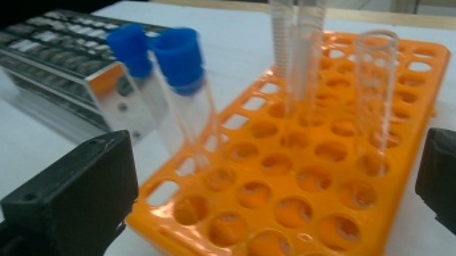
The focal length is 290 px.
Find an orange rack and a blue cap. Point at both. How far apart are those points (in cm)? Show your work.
Orange rack: at (276, 231), depth ≈ 12.9 cm
Blue cap: at (126, 39), depth ≈ 11.6 cm
Offset in the image plane ≈ 10.2 cm
Depth offset = 12.9 - 11.6 = 1.3 cm
Distance = √(offset in the image plane² + depth offset²) = √(10.2² + 1.3²) = 10.3 cm
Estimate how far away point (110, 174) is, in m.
0.074
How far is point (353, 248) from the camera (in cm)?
11.8
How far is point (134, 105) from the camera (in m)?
0.255
